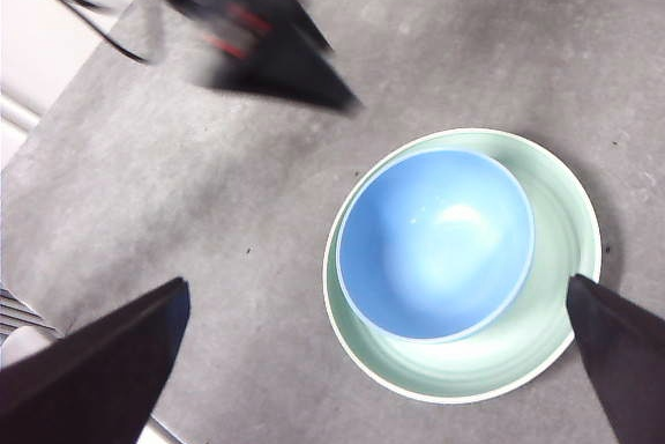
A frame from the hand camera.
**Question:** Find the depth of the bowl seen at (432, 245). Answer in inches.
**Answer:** 15.5 in

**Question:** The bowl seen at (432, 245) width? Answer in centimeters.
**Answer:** 13.1 cm

